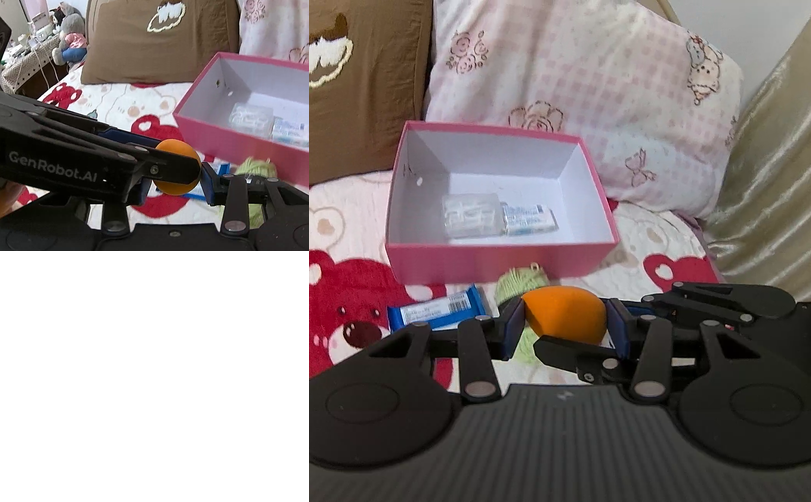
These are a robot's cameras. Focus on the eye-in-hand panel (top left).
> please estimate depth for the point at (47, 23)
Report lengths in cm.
The depth is 137.7 centimeters.
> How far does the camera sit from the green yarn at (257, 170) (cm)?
26.8 centimeters, roughly.
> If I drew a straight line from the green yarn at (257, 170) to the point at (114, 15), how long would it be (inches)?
approx 29.6 inches
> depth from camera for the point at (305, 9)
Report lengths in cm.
I'd say 27.6 centimeters.
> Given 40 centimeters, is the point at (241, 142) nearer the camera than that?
Yes.
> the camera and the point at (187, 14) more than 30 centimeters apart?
Yes.
